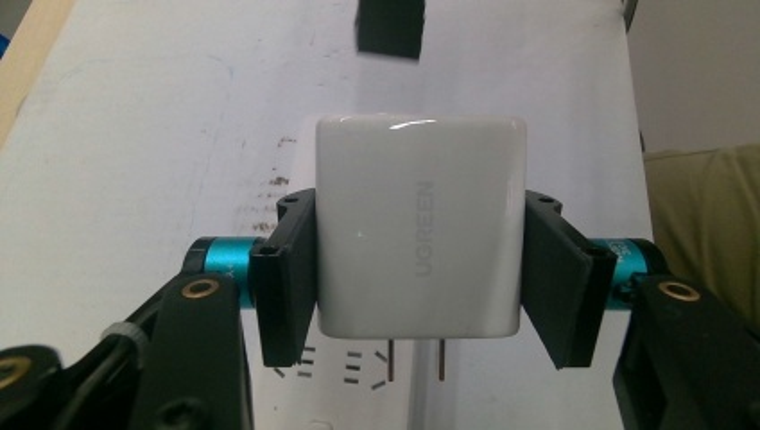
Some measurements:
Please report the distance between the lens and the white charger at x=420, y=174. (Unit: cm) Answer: Relative to the camera, the white charger at x=420, y=174 sits at a depth of 9.2 cm.
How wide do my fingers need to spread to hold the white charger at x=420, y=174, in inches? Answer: To grasp the white charger at x=420, y=174, the gripper must open about 1.9 in.
